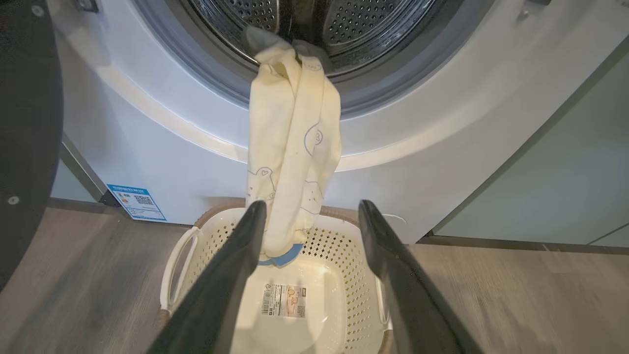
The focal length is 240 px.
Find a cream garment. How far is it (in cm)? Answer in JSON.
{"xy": [296, 100], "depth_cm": 26.7}
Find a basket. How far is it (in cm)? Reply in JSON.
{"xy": [341, 326], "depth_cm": 42.0}
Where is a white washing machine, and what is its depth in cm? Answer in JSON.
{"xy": [457, 72], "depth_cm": 24.7}
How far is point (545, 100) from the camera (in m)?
0.246
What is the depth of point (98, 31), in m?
0.223
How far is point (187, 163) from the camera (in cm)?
34.2
